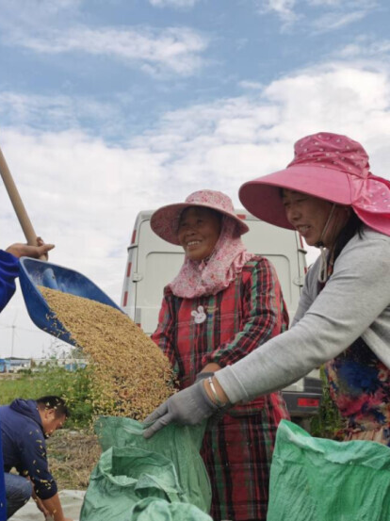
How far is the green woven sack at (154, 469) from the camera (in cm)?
183.0
